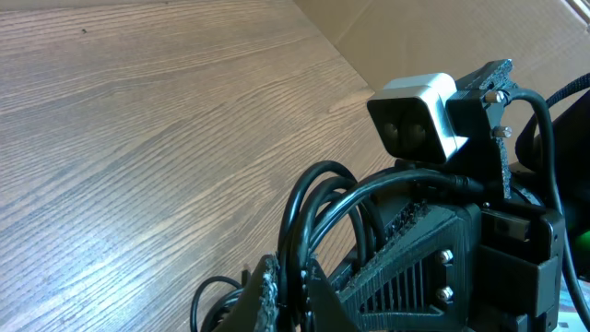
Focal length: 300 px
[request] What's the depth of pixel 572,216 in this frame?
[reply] 19.1cm
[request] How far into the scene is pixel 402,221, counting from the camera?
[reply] 15.4cm
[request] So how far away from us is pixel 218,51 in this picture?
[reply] 62.0cm
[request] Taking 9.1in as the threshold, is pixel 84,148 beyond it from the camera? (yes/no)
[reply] yes
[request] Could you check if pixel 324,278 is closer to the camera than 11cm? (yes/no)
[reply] yes
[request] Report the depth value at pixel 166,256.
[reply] 37.6cm
